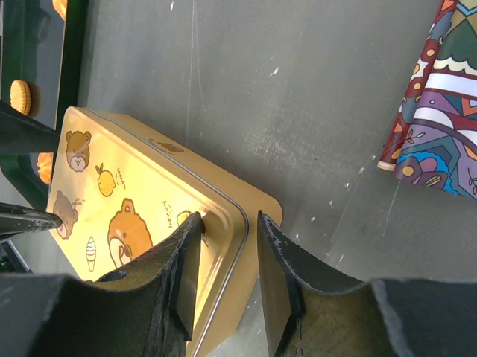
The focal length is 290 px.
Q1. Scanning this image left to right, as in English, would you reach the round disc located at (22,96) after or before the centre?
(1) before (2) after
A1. (1) before

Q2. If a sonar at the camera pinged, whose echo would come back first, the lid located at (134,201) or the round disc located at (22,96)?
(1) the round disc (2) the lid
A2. (2) the lid

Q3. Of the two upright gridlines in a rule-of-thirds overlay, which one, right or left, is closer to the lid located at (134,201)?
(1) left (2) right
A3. (1) left

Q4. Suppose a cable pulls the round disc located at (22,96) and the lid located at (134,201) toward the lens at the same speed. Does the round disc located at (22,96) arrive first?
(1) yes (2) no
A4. (2) no

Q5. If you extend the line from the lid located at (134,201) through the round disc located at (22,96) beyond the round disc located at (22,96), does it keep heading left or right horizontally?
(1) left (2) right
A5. (1) left

